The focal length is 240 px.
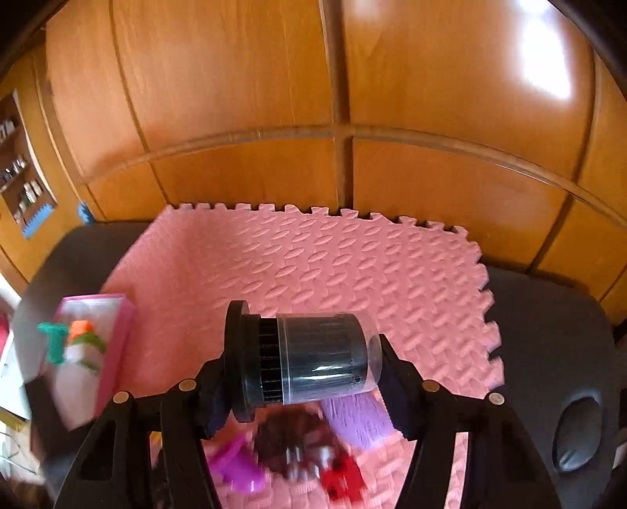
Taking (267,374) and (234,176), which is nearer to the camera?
(267,374)

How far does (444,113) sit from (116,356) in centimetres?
50.5

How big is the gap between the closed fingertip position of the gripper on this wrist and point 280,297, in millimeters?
149

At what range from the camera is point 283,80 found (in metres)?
0.233

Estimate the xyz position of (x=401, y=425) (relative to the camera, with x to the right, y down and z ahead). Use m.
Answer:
(0.032, 0.053, 0.068)

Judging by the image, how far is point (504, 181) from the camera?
242 mm

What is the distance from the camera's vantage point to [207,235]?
0.360m

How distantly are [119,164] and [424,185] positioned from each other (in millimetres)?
633

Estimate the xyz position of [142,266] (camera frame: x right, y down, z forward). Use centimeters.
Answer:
(-27.5, -1.2, 33.2)

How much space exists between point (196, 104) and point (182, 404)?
0.392 metres

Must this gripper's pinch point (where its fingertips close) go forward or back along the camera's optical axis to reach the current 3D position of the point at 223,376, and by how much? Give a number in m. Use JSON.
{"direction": "back", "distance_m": 0.045}

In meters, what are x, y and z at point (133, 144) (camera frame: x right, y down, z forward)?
(-0.363, -0.268, 0.346)

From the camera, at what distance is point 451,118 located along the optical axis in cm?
21.4

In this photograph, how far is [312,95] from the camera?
24.4 centimetres

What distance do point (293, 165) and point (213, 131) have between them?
0.144 m

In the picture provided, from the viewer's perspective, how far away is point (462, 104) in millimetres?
193

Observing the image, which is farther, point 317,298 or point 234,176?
point 234,176

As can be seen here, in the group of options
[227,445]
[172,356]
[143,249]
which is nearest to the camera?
[227,445]

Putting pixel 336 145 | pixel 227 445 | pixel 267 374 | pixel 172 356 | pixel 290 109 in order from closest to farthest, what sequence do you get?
1. pixel 267 374
2. pixel 227 445
3. pixel 172 356
4. pixel 290 109
5. pixel 336 145

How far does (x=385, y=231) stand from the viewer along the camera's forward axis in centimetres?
32.9

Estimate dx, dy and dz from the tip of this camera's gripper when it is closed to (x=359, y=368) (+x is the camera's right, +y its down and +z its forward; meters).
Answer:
(0.020, 0.002, -0.038)

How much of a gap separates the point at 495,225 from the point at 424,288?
0.193 m

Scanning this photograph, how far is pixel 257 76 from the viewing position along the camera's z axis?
0.765 ft

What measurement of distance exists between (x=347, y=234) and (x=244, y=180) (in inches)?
7.71

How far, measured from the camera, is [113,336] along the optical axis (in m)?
0.217

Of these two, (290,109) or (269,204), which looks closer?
(290,109)

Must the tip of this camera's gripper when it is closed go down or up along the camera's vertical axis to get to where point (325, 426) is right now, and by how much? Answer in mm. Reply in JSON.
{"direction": "down", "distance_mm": 80}
